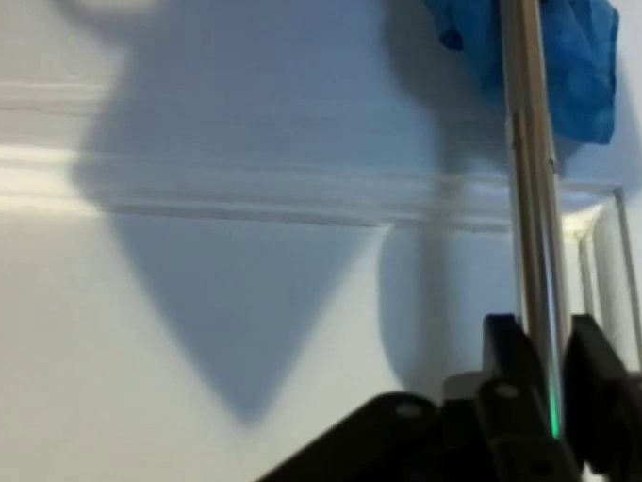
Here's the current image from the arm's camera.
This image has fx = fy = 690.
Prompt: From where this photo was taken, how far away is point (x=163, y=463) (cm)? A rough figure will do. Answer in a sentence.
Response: From the lens, point (x=163, y=463) is about 20 cm away.

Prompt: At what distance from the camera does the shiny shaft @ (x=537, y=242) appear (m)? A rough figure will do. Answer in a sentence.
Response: From the viewpoint of this photo, the shiny shaft @ (x=537, y=242) is 0.16 m away.

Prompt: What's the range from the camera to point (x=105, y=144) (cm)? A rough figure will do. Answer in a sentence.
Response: Point (x=105, y=144) sits 24 cm from the camera.

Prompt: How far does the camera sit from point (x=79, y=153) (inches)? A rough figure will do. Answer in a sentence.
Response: Seen from the camera, point (x=79, y=153) lies at a depth of 10 in.

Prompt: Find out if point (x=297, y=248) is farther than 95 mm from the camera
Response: Yes.

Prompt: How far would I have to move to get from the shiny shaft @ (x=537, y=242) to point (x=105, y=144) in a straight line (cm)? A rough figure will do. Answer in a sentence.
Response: The vector from the shiny shaft @ (x=537, y=242) to point (x=105, y=144) has a length of 15 cm.

